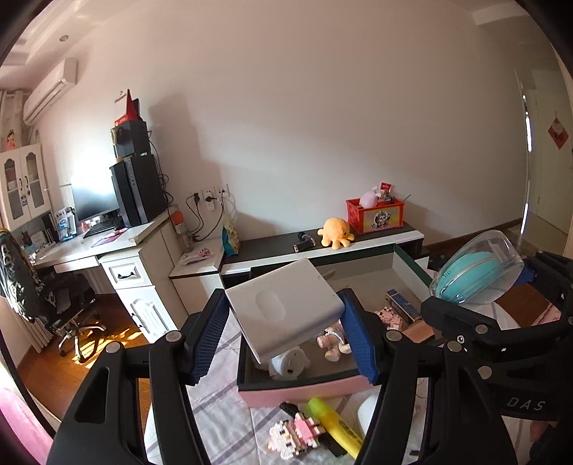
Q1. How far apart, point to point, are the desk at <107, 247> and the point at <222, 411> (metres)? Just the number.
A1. 1.029

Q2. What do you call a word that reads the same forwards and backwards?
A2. It is called a palindrome.

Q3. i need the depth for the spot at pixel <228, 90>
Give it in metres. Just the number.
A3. 1.103

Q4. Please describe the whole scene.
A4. A black gripper reaches into a bright bedroom or home office, holding a white object with rounded corners over a patterned bedsheet. An open box of small toys and other items sits on the bed, with more toys around it. Behind are a headboard shelf, a plain pale wall, and a desk with a monitor and an office chair on the left.

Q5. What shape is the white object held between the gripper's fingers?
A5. It is roughly square with rounded corners.

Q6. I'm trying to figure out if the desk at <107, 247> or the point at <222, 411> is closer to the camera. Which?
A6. point at <222, 411>

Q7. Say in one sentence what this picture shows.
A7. A black gripper is holding a white object above a bed with an open box of toys, in a room with a desk on the left.

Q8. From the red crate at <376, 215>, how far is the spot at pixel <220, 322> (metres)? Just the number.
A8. 1.287

